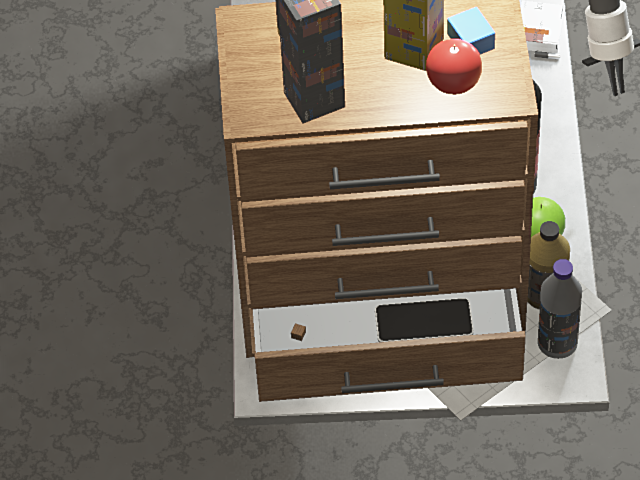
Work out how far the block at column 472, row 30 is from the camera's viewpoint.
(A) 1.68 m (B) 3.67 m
(B)
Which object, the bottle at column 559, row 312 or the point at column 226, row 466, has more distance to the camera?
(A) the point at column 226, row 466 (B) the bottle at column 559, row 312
(A)
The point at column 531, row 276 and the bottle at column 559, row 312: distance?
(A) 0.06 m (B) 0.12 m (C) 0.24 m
(B)
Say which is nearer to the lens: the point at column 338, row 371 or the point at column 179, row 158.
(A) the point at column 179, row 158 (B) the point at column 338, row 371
(B)
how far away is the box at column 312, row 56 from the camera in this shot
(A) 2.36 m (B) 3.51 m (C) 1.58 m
(B)
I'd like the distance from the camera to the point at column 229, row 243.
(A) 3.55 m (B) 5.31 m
(B)
